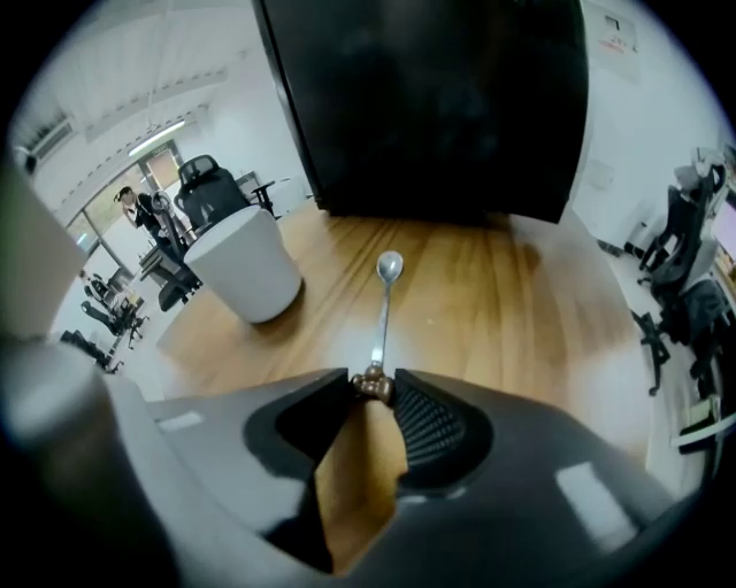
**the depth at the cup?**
roughly 11.8 centimetres

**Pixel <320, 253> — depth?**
roughly 22.5 centimetres

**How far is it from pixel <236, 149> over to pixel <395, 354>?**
roughly 451.7 centimetres

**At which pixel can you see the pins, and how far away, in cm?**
not in frame

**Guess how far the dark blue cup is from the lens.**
can't see any dark blue cup

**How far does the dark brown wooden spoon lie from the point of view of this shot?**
no dark brown wooden spoon in this image

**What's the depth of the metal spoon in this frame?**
roughly 15.2 centimetres

